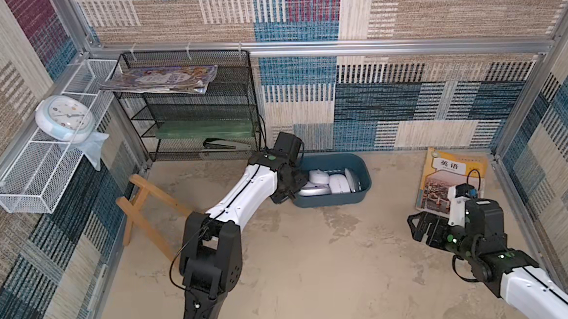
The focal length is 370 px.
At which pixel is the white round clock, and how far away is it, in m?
(66, 117), 0.762 m
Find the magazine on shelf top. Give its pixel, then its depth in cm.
(160, 76), 91.8 cm
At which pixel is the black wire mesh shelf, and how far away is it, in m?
(221, 123), 1.138 m
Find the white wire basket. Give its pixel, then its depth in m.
(70, 116), 0.767 m
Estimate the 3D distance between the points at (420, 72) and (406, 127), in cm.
20.2
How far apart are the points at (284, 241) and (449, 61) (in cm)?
67.0
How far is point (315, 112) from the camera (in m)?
1.149
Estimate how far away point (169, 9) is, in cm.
87.8
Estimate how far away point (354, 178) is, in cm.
112.1
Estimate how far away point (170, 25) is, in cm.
91.3
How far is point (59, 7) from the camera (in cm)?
84.0
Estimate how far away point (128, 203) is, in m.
0.812
